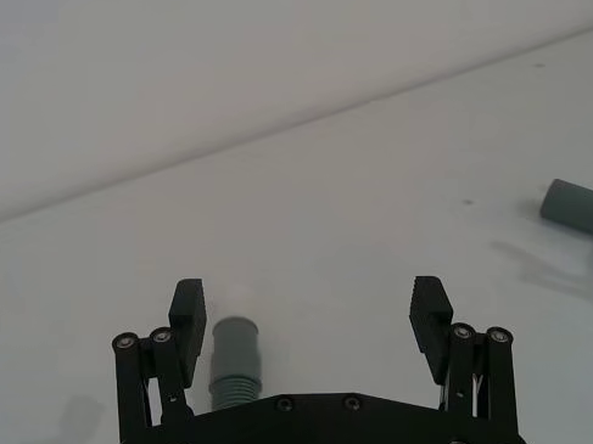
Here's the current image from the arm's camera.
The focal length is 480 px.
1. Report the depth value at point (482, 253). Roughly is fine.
0.29 m or so.
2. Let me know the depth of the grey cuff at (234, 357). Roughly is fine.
Somewhere near 0.24 m.
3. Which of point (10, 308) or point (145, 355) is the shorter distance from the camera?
Should be point (145, 355).
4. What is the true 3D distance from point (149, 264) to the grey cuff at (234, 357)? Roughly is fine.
0.09 m or so.
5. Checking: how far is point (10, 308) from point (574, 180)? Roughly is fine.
Around 0.37 m.
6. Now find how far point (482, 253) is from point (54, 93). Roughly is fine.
0.29 m or so.
